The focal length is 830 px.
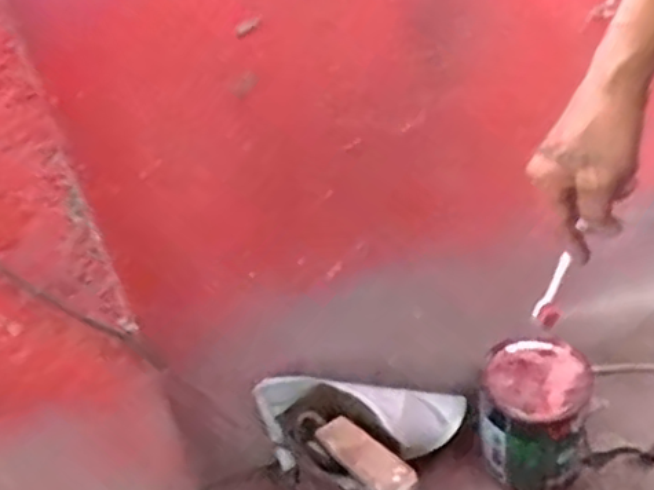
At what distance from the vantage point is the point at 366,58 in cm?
88.2

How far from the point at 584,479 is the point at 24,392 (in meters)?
0.799

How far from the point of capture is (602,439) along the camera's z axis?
126.3 centimetres

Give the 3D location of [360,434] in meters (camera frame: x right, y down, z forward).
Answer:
(0.042, 0.242, 1.069)

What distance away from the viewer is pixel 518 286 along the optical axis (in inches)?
47.15

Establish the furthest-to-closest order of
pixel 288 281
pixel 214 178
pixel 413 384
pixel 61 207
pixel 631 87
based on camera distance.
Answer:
1. pixel 413 384
2. pixel 288 281
3. pixel 214 178
4. pixel 61 207
5. pixel 631 87

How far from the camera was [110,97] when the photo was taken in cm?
85.6

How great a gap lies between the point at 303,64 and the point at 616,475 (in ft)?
2.587

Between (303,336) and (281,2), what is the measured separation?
0.489 metres

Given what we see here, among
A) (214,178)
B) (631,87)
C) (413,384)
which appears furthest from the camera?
(413,384)

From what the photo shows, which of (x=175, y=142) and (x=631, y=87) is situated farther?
(x=175, y=142)

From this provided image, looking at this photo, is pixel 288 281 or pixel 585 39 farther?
pixel 288 281

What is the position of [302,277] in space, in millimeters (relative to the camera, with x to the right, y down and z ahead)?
(-32, 42, 1081)

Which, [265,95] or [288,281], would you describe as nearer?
[265,95]

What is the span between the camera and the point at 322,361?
1176 millimetres

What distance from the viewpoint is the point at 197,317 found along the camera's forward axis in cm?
103.1

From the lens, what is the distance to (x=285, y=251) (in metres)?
1.045

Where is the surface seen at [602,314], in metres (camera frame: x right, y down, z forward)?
(0.426, 0.107, 1.282)

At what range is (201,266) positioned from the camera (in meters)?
0.997

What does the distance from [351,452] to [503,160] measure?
413mm

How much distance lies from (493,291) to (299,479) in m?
0.434

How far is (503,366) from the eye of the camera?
4.096ft

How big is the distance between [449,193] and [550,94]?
18.2 centimetres
